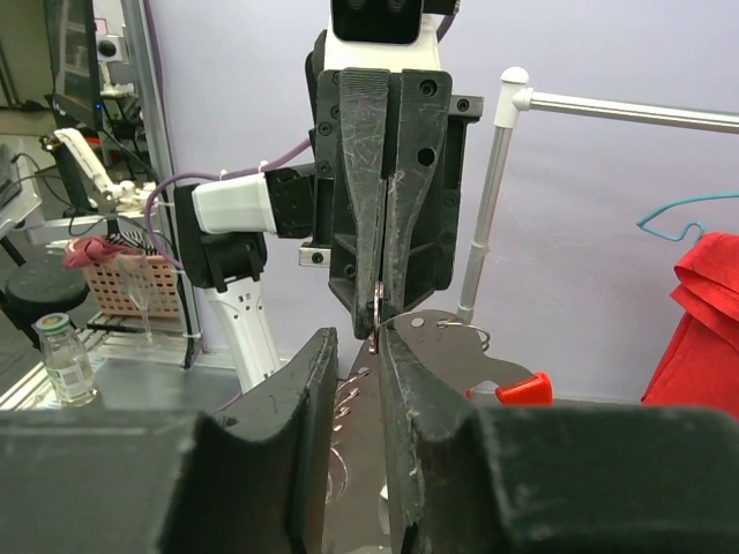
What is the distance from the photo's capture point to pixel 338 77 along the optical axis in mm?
205

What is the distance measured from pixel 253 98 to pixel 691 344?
720 millimetres

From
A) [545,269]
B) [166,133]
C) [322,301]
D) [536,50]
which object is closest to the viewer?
[536,50]

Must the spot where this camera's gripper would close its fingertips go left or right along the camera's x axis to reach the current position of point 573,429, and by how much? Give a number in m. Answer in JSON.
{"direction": "right", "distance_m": 0.018}

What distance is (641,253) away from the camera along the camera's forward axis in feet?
2.541

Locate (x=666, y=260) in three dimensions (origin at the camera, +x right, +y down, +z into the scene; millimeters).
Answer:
(524, -38, 775)

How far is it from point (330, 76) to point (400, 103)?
0.122ft

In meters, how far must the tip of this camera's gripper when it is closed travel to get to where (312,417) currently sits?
0.067

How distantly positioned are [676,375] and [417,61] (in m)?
0.615

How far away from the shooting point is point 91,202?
4.232ft

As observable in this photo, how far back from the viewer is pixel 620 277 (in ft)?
2.621

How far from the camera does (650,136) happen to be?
68.9 cm

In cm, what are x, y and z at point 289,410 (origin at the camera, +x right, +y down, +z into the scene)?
(-1.3, 2.2, 7.9)

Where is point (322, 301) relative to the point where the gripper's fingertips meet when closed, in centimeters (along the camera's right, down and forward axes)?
(-7.7, 2.0, 73.5)

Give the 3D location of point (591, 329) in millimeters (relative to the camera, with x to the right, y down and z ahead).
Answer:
(432, 89, 853)

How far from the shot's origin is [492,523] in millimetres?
35

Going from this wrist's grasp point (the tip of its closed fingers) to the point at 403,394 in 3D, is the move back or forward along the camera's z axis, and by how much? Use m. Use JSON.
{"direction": "back", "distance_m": 0.061}

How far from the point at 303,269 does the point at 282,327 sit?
14.4 cm

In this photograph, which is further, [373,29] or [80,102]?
[80,102]

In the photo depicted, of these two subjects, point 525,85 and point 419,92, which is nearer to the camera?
point 419,92

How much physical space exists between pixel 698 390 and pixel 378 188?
0.630 metres

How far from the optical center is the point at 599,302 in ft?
2.710

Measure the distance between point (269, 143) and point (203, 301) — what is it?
355 millimetres

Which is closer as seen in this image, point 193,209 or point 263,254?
point 193,209

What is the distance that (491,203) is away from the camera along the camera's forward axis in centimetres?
57.4

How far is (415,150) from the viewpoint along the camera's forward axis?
189 millimetres

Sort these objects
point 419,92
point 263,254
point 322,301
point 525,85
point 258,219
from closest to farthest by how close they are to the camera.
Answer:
point 419,92 < point 258,219 < point 525,85 < point 263,254 < point 322,301
